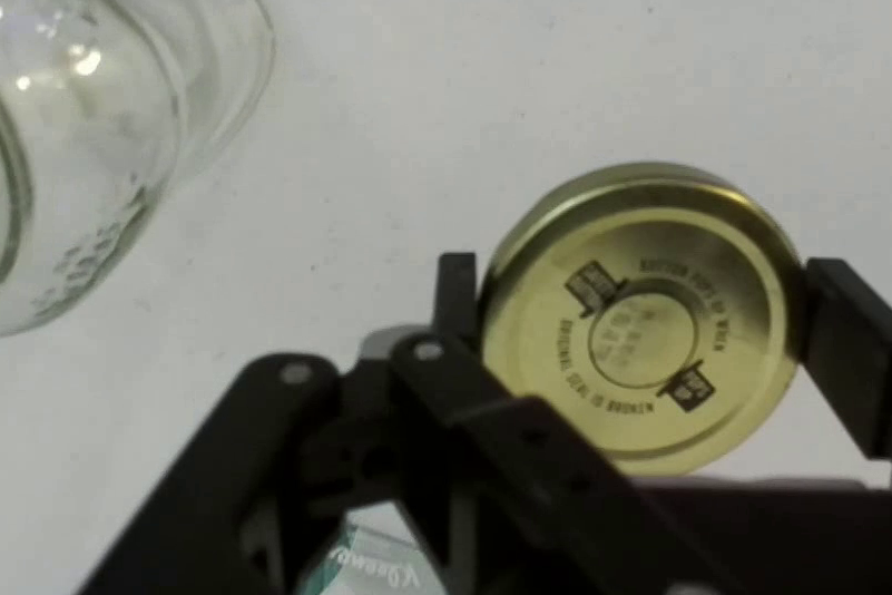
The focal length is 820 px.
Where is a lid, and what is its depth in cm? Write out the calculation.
Position in the image: (644, 288)
Opposite edges: (522, 218), (779, 399)
Size in the image = sqrt((779 - 522)^2 + (399 - 218)^2) = 314 px
True size ≈ 6.2 cm
Depth = focal length * true size / size in the image = 820 * 6.2 / 314 = 16.2 cm
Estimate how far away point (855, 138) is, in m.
0.31
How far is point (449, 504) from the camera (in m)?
0.10
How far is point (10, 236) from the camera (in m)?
0.14
